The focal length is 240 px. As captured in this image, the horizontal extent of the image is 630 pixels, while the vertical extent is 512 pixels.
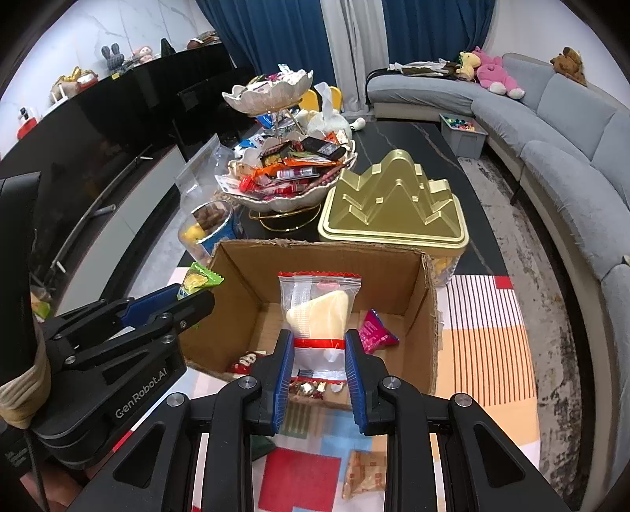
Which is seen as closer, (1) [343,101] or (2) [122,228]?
(2) [122,228]

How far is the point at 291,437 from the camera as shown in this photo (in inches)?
10.35

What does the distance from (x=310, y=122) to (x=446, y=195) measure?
1.785 feet

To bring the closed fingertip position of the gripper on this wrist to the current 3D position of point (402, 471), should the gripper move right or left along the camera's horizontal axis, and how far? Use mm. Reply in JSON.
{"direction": "right", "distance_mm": 19}

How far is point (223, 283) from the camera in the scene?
28.2 cm

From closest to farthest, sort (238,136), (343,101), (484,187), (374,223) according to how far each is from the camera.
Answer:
(374,223) → (484,187) → (238,136) → (343,101)

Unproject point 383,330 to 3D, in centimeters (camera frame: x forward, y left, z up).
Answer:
(29.3, -8.2, -7.5)

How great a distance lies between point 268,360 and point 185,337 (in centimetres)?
17.0

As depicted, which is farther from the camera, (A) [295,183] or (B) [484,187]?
(B) [484,187]

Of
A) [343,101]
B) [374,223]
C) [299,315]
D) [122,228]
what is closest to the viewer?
[299,315]

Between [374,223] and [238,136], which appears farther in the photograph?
[238,136]

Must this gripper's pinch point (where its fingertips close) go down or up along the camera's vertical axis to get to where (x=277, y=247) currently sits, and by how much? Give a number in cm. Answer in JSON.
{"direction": "up", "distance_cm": 6.2}

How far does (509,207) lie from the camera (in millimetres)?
952

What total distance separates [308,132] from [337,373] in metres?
0.640

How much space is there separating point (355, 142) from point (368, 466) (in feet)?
2.624

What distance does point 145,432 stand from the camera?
0.046 meters

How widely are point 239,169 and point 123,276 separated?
1.151 meters

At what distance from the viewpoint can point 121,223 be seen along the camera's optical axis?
0.963m

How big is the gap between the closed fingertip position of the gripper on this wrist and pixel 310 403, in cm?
6.6

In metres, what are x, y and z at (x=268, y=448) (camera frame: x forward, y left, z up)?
(0.250, 0.066, -0.231)

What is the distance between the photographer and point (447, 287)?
1.159 ft

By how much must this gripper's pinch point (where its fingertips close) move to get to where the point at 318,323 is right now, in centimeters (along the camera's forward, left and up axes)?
(-0.8, 0.1, 1.0)

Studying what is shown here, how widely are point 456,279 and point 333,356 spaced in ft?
1.075

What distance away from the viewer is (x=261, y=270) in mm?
304

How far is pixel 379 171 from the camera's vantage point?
27.5 centimetres

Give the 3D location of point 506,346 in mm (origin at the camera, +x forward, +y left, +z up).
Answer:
(272, -285, -114)

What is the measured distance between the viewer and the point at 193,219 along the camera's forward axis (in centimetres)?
36.6
